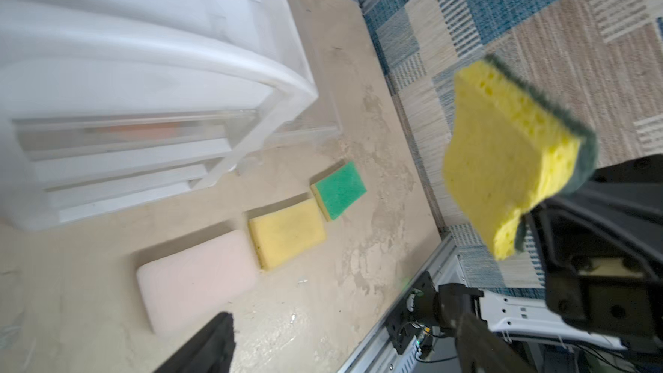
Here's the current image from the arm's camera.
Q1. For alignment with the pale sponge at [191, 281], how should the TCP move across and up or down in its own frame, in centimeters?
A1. left by 17.4 cm, down by 12.9 cm

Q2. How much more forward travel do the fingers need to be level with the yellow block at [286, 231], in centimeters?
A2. 24.6 cm

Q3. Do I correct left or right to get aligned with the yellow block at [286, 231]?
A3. left

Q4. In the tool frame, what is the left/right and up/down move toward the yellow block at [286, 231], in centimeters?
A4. left by 9.3 cm, down by 14.3 cm

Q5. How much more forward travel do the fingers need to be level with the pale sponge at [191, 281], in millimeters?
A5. 142 mm

